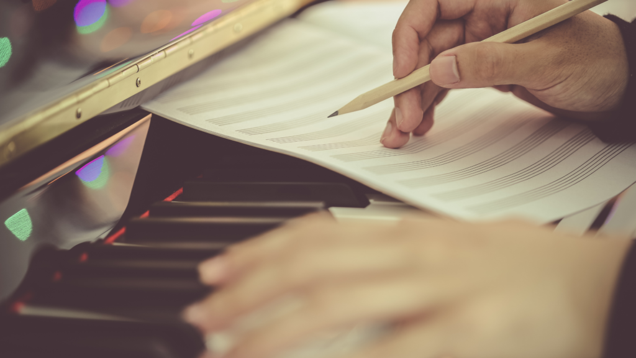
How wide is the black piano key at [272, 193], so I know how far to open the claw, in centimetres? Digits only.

0.9

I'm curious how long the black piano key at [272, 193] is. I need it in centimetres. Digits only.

9.0

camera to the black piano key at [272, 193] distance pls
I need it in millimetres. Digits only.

271

